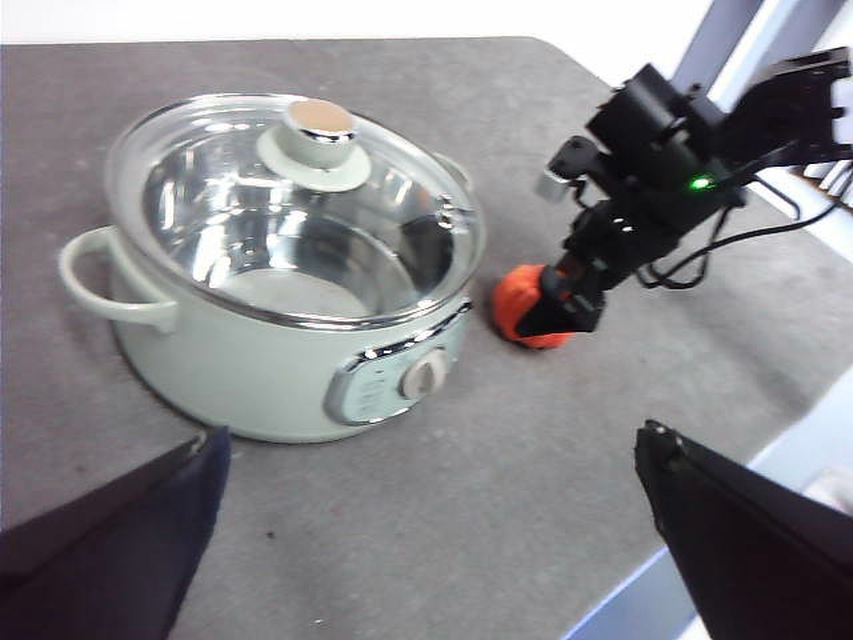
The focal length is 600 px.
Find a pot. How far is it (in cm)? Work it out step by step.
Position in the image: (241, 375)
Opposite edges: (103, 184), (458, 352)
Apparent span = √((458 - 103)² + (352 - 184)²) = 393 px
Physical span ≈ 24.4 cm
Distance = focal length × physical span / apparent span = 600 × 24.4 / 393 = 37.3 cm
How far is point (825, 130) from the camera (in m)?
0.37
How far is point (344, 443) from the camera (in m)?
0.45
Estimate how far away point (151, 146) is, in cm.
40.6
